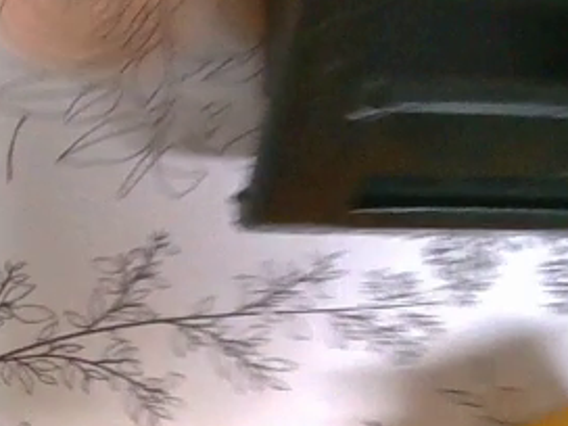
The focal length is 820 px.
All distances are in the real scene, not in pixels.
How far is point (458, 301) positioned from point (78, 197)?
0.076m

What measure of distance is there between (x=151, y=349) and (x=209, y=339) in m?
0.011

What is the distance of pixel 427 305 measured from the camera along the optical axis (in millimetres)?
160

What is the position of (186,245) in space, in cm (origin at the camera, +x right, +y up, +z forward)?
(-1.8, -0.6, 14.8)

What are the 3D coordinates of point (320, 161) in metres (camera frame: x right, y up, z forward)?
(0.005, 0.007, 0.114)

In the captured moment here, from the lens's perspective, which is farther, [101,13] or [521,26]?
[521,26]

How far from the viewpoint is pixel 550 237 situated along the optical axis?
0.169 metres

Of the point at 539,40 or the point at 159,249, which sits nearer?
the point at 159,249

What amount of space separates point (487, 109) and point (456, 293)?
5.6cm

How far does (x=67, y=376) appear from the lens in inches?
5.53

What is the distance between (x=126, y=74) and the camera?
148 mm

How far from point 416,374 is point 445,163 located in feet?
0.176

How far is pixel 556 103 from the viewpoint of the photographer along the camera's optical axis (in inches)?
4.68

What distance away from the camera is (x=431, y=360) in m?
0.160

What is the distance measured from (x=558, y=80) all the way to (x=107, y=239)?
3.74 inches

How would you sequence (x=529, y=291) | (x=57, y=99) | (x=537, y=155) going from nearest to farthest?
(x=537, y=155)
(x=57, y=99)
(x=529, y=291)

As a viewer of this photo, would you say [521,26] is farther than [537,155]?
Yes

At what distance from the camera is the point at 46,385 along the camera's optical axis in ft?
0.457

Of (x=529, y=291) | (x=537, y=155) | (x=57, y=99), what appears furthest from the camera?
(x=529, y=291)

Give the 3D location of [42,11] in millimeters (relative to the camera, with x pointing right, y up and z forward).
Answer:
(-44, 37, 145)

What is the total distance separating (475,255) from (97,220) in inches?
2.91

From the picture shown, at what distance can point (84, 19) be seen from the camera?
14.7 centimetres

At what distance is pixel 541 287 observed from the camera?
16.8 centimetres
